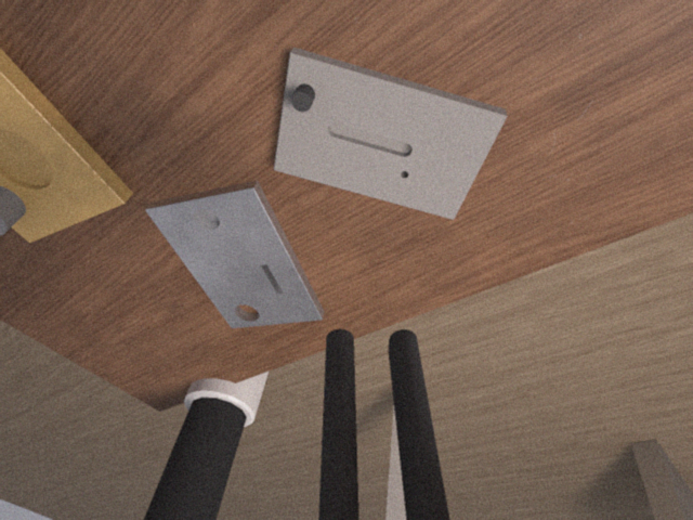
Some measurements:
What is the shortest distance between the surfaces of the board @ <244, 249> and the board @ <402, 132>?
0.023 m
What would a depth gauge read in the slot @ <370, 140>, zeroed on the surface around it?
0.005 m
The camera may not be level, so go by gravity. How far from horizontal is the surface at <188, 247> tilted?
0 deg
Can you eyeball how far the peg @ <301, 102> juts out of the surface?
0.012 m
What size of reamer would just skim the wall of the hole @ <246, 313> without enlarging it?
0.025 m
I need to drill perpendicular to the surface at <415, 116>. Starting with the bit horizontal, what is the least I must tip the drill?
90 deg
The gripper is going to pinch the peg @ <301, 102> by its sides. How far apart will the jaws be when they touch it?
0.013 m
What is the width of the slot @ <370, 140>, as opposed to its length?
0.010 m
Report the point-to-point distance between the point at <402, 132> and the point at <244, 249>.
0.168 m
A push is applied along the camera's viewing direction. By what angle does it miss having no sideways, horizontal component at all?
44 deg
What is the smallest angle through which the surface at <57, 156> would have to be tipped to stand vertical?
90 deg
